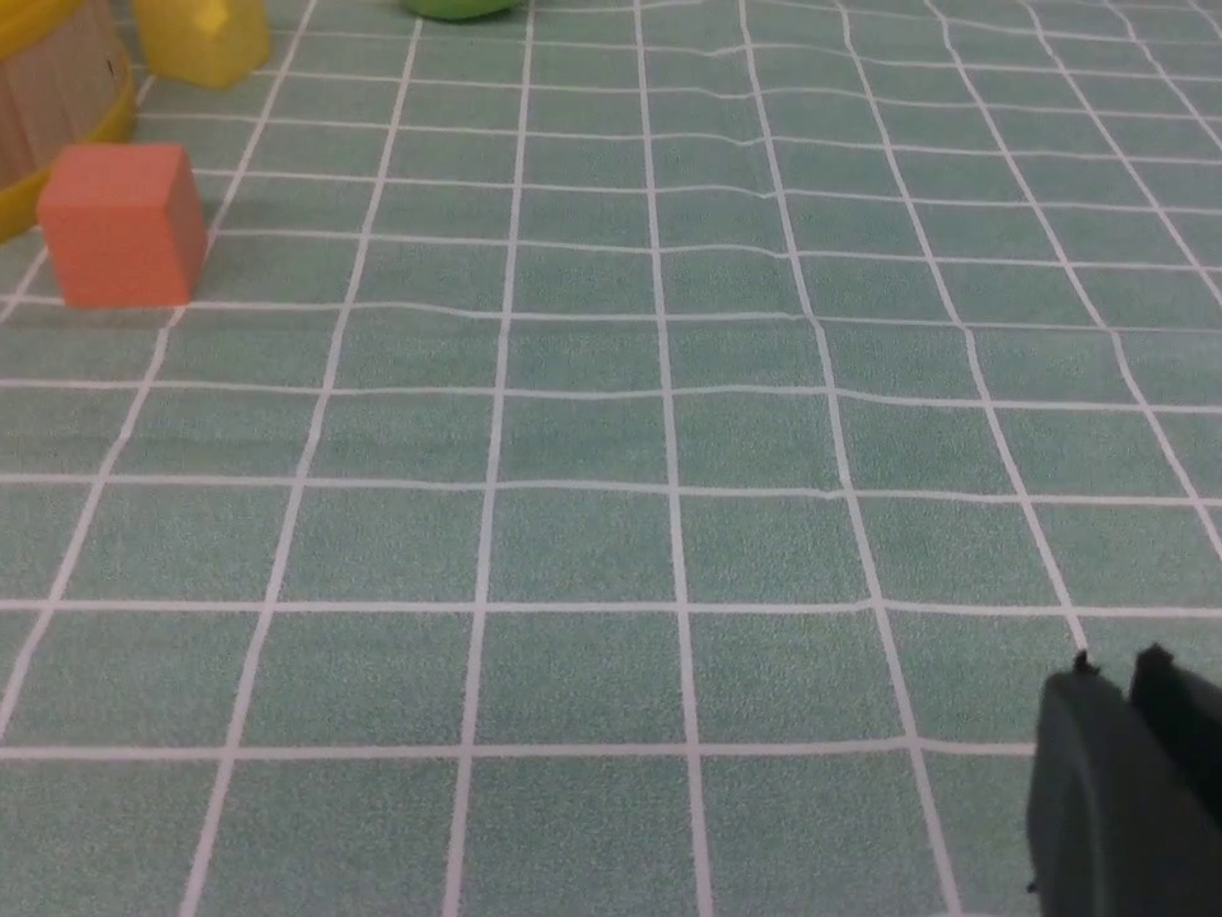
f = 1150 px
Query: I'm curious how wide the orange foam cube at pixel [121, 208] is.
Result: 4.6 cm
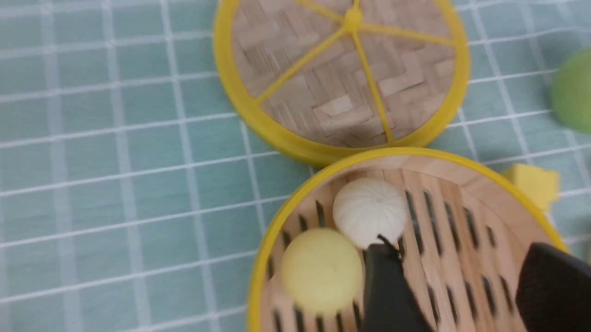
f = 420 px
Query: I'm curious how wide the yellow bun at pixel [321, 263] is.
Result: 5.6 cm
